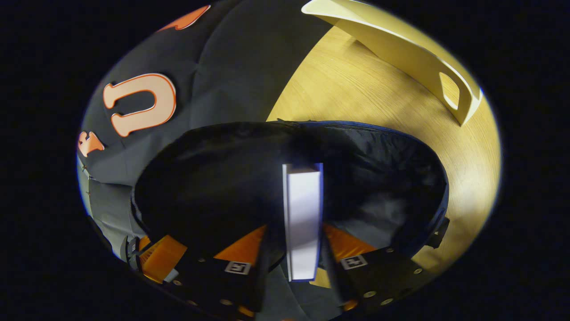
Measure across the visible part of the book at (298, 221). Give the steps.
Real span ≈ 3.3 cm
Endpoints: (284, 222), (322, 221)
Span in pixels = √((322 - 284)² + (222 - 221)²) = 38 px
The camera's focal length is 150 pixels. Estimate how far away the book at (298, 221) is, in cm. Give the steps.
Distance from the camera = focal length · real span / span in pixels = 150 · 3.3 / 38 = 13.0 cm
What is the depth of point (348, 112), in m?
0.269
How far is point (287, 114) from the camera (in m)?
0.442
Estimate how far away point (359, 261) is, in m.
0.064
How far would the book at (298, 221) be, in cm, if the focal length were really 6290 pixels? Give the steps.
Distance from the camera = focal length · real span / span in pixels = 6290 · 3.3 / 38 = 546.2 cm
